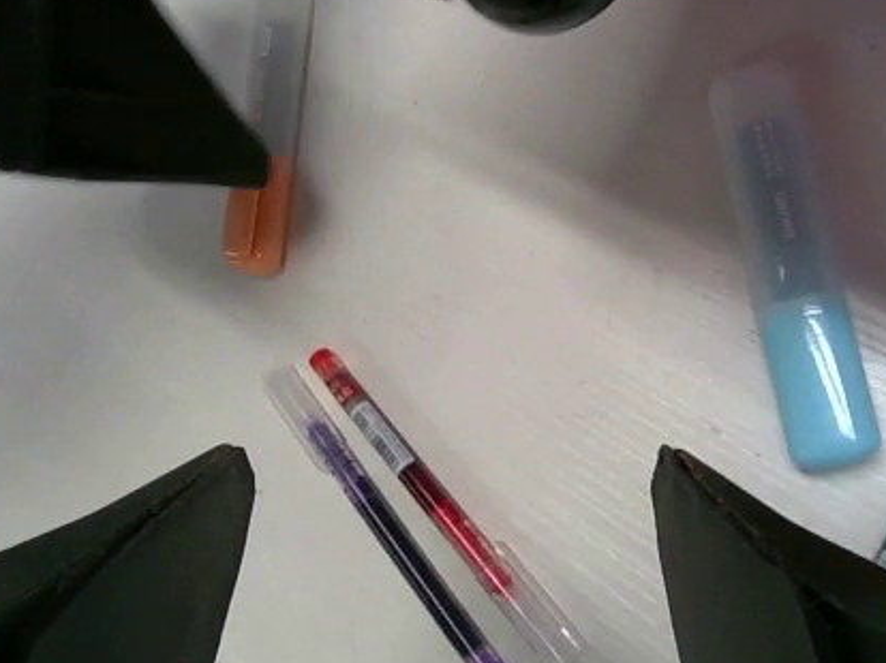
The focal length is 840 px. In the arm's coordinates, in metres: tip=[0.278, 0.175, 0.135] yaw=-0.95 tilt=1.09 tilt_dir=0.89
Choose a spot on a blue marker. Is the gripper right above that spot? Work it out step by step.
Blue marker: pixel (792, 287)
Going straight down, the gripper lands at: (647, 478)
Offset right in the image ≈ 0.047 m
Offset up in the image ≈ 0.051 m
Image right, in the arm's axes = (cos(yaw), sin(yaw)) = (cos(-0.95), sin(-0.95)) = (0.582, -0.813)
Image up, in the arm's axes = (-sin(yaw), cos(yaw)) = (0.813, 0.582)
Move = offset right × image right + offset up × image up = 0.047 × (0.582, -0.813) + 0.051 × (0.813, 0.582) = (0.069, -0.009) m
Goal = tip + move = (0.278, 0.175) + (0.069, -0.009) = (0.347, 0.166) m
Length of the move = √(0.069² + (-0.009)²) = 0.070 m
Lined up (within 0.02 m)? 0.070 ≥ 0.02, so no
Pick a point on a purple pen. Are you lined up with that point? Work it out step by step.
Purple pen: pixel (390, 533)
Going straight down, the gripper lands at: (647, 478)
Offset right in the image ≈ -0.090 m
Offset up in the image ≈ -0.021 m
Image right, in the arm's axes = (cos(yaw), sin(yaw)) = (cos(-0.95), sin(-0.95)) = (0.582, -0.813)
Image up, in the arm's axes = (-sin(yaw), cos(yaw)) = (0.813, 0.582)
Move = offset right × image right + offset up × image up = -0.090 × (0.582, -0.813) + (-0.021) × (0.813, 0.582) = (-0.069, 0.061) m
Goal = tip + move = (0.278, 0.175) + (-0.069, 0.061) = (0.209, 0.236) m
Length of the move = √((-0.069)² + 0.061²) = 0.092 m
Lined up (within 0.02 m)? 0.092 ≥ 0.02, so no
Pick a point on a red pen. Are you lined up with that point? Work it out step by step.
Red pen: pixel (433, 501)
Going straight down, the gripper lands at: (647, 478)
Offset right in the image ≈ -0.072 m
Offset up in the image ≈ -0.008 m
Image right, in the arm's axes = (cos(yaw), sin(yaw)) = (cos(-0.95), sin(-0.95)) = (0.582, -0.813)
Image up, in the arm's axes = (-sin(yaw), cos(yaw)) = (0.813, 0.582)
Move = offset right × image right + offset up × image up = -0.072 × (0.582, -0.813) + (-0.008) × (0.813, 0.582) = (-0.048, 0.054) m
Goal = tip + move = (0.278, 0.175) + (-0.048, 0.054) = (0.230, 0.229) m
Length of the move = √((-0.048)² + 0.054²) = 0.072 m
Lined up (within 0.02 m)? 0.072 ≥ 0.02, so no
